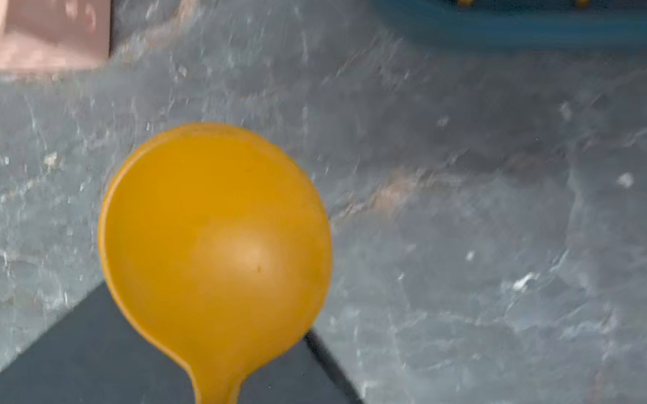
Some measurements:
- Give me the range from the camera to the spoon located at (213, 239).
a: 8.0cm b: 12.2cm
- a
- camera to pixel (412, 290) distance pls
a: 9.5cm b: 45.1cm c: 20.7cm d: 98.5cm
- c
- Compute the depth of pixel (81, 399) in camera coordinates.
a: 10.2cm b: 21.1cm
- b
